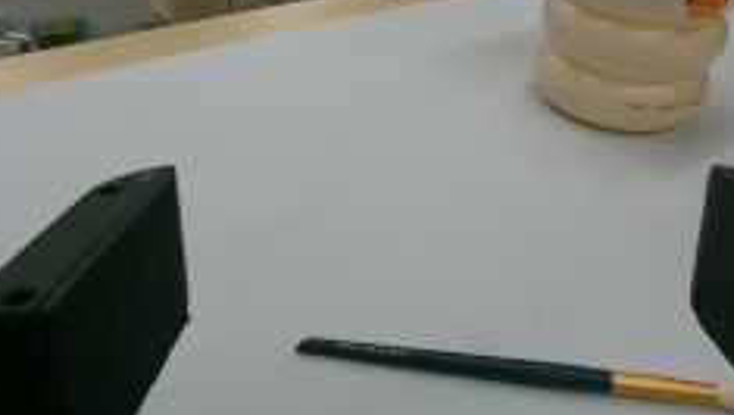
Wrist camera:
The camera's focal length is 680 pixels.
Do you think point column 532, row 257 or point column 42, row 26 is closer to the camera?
point column 532, row 257
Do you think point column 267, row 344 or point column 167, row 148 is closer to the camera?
point column 267, row 344
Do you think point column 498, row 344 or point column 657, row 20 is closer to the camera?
point column 498, row 344
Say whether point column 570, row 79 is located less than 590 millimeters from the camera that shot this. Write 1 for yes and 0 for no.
1
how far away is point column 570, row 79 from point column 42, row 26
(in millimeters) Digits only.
1958
